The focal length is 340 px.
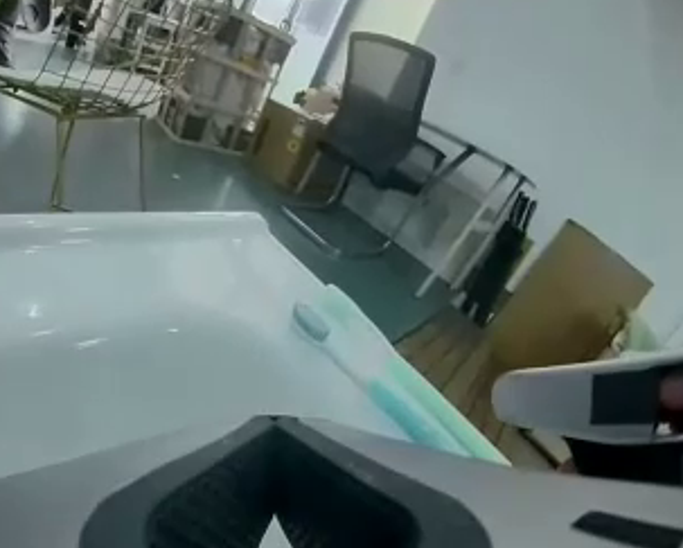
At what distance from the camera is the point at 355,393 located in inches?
8.52

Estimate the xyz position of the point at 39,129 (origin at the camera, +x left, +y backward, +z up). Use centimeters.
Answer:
(141.6, -114.1, 69.7)

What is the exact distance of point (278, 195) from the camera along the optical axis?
1912 millimetres

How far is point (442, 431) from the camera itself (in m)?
0.223

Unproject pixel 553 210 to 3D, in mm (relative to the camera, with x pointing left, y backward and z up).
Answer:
(-1263, -1916, 353)

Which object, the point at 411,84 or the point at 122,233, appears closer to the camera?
the point at 122,233

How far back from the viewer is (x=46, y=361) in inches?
4.75

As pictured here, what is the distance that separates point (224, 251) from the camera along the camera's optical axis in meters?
0.267

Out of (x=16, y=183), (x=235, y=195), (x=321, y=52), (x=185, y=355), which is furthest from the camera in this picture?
(x=321, y=52)

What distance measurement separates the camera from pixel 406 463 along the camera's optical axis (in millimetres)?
78

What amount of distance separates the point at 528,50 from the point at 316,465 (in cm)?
255.1

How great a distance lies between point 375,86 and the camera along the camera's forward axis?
1.404 m

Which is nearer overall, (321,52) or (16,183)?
(16,183)

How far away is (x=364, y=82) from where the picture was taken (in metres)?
1.442

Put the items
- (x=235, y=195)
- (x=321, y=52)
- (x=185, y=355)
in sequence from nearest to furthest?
(x=185, y=355) → (x=235, y=195) → (x=321, y=52)

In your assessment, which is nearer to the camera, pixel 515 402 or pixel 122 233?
pixel 515 402

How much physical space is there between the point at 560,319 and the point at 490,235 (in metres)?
0.593

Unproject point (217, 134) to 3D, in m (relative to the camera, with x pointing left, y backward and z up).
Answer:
(0.788, -2.015, 0.924)

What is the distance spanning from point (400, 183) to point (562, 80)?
1.296m

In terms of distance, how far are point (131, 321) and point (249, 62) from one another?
2186mm

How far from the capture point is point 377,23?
2.574 meters

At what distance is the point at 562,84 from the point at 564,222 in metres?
0.821

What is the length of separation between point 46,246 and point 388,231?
218.3cm
